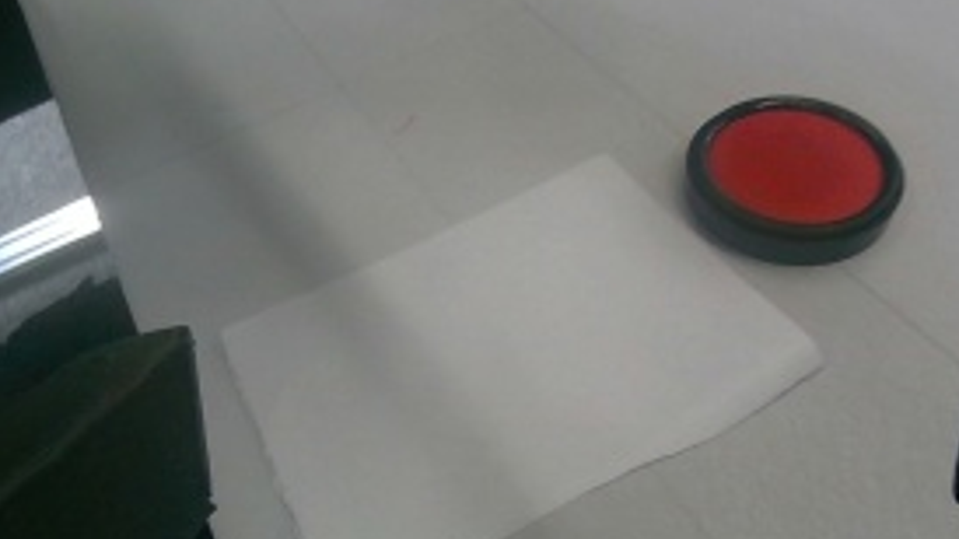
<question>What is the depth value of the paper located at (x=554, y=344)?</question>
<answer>Approximately 23.0 cm.</answer>
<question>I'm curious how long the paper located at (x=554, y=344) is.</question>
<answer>Approximately 14.9 cm.</answer>
